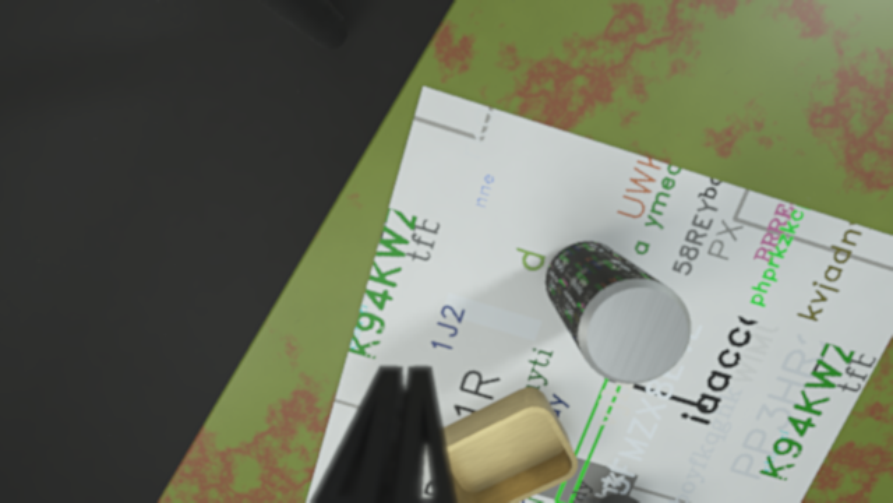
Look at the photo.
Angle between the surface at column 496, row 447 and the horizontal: 0 deg
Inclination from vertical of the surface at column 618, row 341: 90 deg
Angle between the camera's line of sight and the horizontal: 78 deg
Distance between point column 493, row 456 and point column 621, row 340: 21 centimeters
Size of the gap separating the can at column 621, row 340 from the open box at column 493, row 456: 7 centimeters
